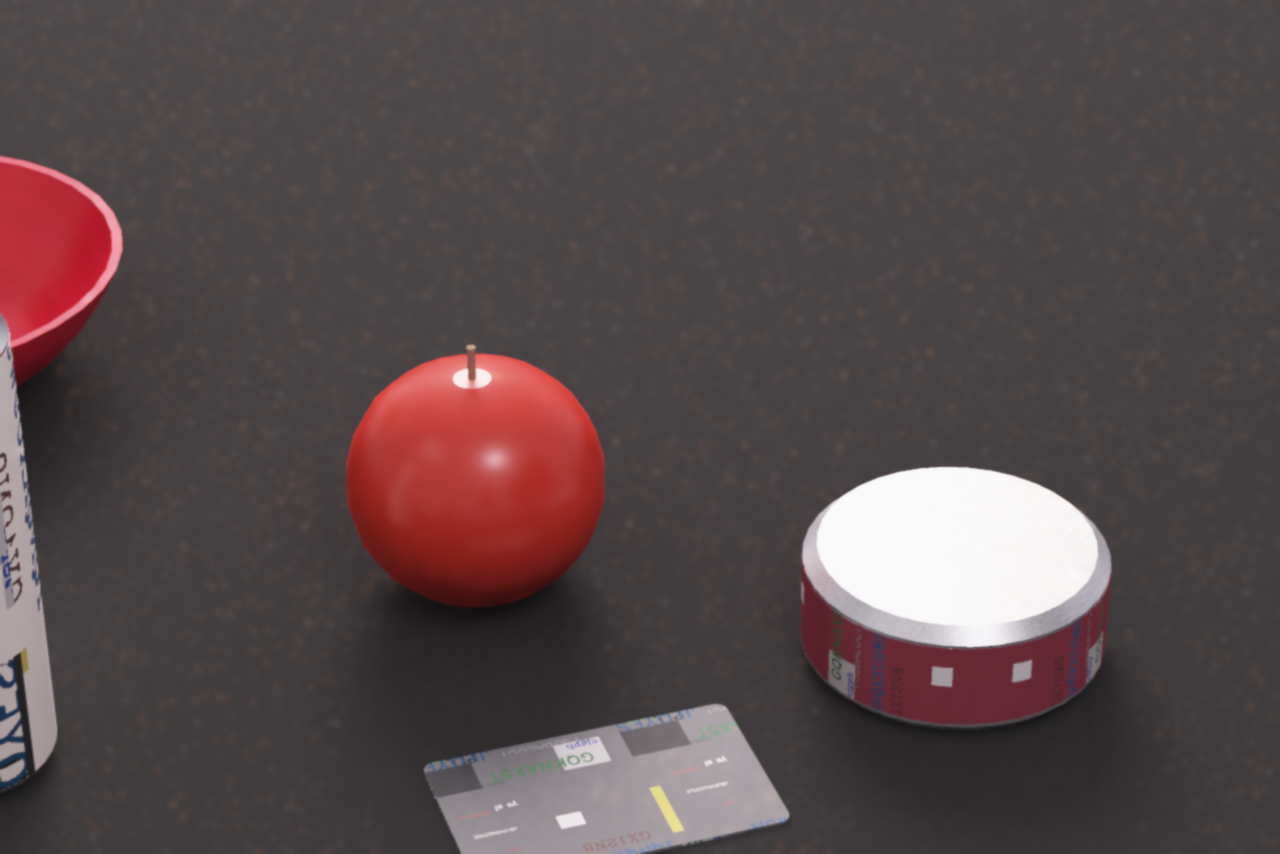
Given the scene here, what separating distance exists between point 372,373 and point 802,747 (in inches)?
9.19

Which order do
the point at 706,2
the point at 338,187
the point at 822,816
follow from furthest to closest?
the point at 706,2 > the point at 338,187 > the point at 822,816

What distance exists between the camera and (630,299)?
114.0cm

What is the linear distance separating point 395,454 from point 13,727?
130 millimetres

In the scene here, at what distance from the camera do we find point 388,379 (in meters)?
1.099

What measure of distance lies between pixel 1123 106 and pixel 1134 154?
0.037 meters

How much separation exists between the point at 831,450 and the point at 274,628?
0.186 m

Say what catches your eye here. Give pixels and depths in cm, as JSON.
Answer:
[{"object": "can", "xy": [955, 598], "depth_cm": 93.5}]

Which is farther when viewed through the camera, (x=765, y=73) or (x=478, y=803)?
(x=765, y=73)

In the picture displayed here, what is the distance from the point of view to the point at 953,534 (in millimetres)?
961

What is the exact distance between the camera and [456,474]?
951 millimetres

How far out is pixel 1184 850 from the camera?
899mm

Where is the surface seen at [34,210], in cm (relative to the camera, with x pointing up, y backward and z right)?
(7.1, -113.4, -19.8)

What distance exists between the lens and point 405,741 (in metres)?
0.940

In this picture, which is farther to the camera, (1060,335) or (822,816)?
(1060,335)

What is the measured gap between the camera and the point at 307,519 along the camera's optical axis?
3.385 feet

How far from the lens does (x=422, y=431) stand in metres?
0.957

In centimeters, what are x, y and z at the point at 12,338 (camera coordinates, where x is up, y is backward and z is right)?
(2.8, -111.3, -20.1)
